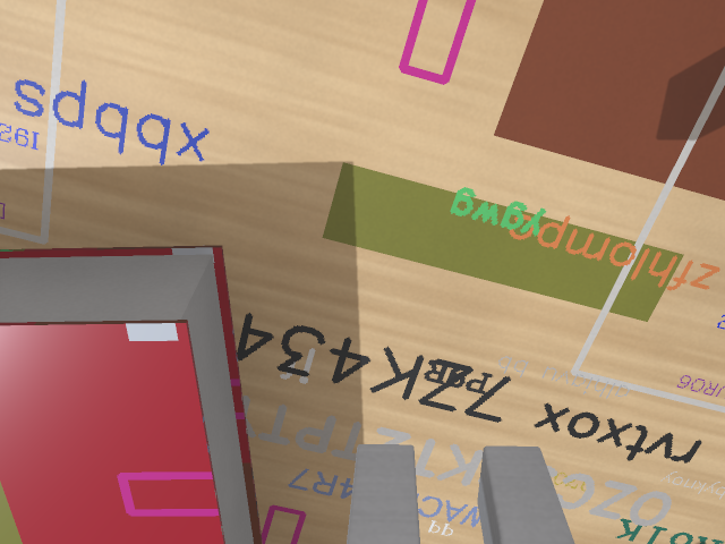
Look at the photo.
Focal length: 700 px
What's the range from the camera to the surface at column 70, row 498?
Approx. 13.3 centimetres
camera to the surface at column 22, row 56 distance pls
Approx. 12.4 centimetres
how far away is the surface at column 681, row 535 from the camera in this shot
Approx. 17.5 centimetres
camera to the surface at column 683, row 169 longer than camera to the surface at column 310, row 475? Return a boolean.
False
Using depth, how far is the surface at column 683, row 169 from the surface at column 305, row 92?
Approx. 7.2 centimetres
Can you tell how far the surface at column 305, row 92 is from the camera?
Approx. 12.6 centimetres
